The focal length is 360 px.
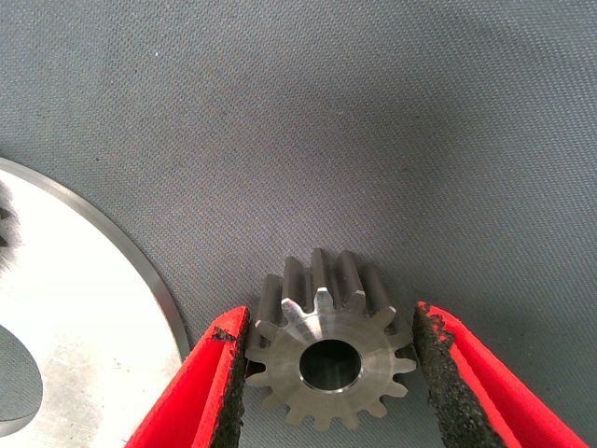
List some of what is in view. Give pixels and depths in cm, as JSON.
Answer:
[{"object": "smaller gear", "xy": [328, 359], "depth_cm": 8.8}]

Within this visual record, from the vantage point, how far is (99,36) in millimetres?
88

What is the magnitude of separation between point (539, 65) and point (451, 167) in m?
0.033

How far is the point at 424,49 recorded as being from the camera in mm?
89

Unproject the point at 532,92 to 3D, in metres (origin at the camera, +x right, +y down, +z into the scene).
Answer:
(0.059, -0.033, 0.092)

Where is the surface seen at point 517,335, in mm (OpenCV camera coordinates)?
(67, 37, 112)

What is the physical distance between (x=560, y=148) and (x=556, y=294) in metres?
0.044

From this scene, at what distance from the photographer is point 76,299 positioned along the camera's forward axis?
0.099m

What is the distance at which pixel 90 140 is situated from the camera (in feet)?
0.310

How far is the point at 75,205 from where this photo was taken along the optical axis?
0.094 m

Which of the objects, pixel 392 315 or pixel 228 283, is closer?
pixel 392 315

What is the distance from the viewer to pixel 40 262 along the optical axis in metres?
0.096

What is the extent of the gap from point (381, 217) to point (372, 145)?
2.0cm

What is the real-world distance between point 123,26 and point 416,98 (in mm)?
76

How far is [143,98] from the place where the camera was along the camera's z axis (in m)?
0.092

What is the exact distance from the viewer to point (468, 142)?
0.314 ft
